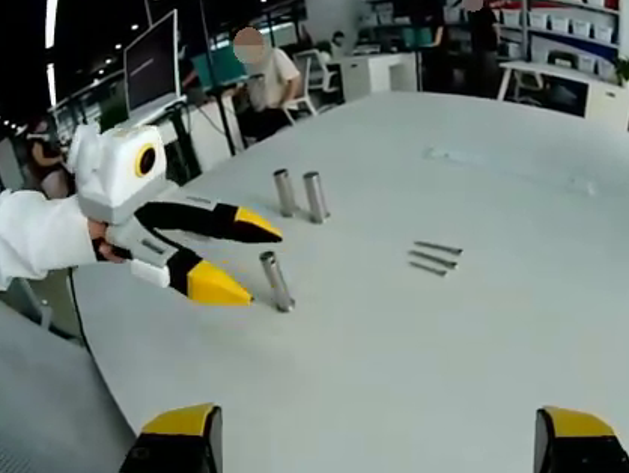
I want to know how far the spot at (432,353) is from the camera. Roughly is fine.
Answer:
9 inches
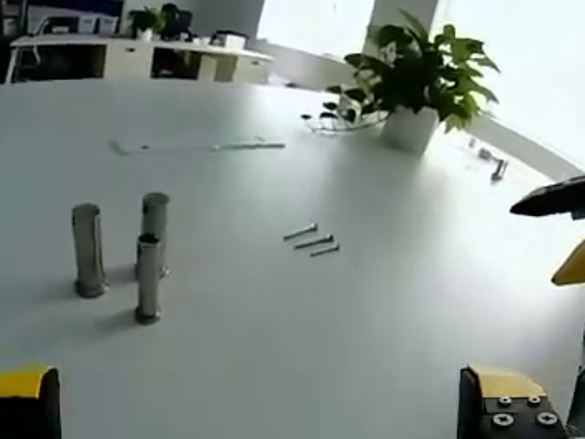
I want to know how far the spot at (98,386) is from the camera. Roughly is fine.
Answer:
6 inches
